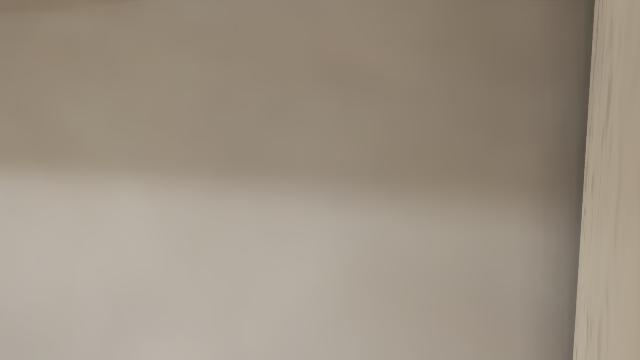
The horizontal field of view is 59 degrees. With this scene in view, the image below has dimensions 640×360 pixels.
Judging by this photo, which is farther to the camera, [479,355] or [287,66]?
[287,66]

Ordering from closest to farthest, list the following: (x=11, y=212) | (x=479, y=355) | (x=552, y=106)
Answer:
1. (x=552, y=106)
2. (x=479, y=355)
3. (x=11, y=212)

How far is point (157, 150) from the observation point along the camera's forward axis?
54.5 cm

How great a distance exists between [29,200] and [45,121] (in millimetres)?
95

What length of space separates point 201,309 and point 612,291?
1.567 feet

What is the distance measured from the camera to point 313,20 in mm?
461

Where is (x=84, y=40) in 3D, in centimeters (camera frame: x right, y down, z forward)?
(-23.4, -13.8, 56.2)

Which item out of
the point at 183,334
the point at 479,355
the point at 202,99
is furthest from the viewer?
the point at 183,334

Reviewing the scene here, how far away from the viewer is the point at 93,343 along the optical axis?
62.1 centimetres

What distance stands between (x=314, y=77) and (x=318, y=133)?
0.152 feet

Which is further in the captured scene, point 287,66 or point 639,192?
point 287,66

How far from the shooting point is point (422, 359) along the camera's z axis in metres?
0.467

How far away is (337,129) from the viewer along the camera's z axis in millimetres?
467

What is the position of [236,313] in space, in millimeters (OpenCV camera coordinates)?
(-79, 127, 537)

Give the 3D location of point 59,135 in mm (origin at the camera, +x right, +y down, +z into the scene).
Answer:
(-274, -47, 595)

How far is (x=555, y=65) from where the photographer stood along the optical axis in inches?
15.50

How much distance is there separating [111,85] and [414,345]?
0.375m

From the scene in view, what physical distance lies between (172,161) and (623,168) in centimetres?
47.2

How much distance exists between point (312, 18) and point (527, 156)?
0.658ft

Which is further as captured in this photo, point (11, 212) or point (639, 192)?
point (11, 212)

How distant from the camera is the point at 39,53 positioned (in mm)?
589

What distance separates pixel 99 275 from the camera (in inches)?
23.69

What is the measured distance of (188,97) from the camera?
522 millimetres
